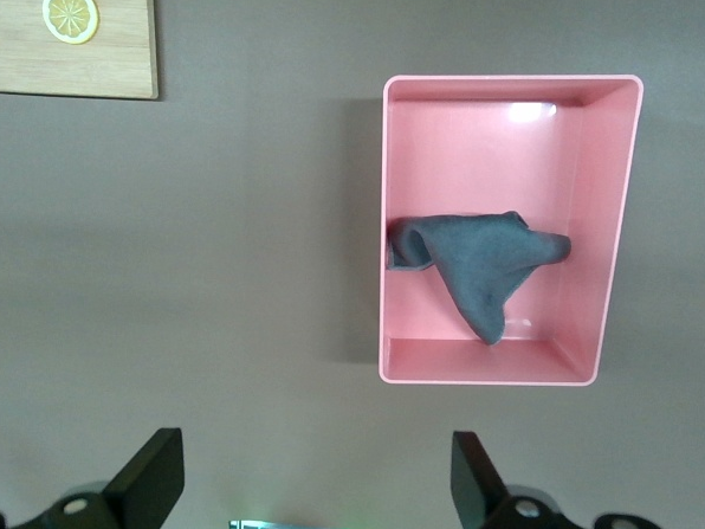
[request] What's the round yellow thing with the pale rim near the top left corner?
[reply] It looks like a slice of lemon, or a picture of one, on a wooden board.
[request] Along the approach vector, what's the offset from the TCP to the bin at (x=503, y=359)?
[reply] 15.1 inches
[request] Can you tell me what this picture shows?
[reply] A view from above of a grey surface with a blue-grey cloth in a pink bin, part of a wooden board with a lemon slice on it at the top left, and dark gripper fingers at the bottom edge.
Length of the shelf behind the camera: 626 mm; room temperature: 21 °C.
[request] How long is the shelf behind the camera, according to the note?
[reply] 626 mm
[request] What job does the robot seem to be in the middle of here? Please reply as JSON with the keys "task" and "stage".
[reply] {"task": "possibly putting a cloth into a bin or taking it out", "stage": "the cloth is lying in the bin and the gripper is not holding it"}
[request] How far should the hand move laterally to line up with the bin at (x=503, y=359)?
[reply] 7.8 inches to the right
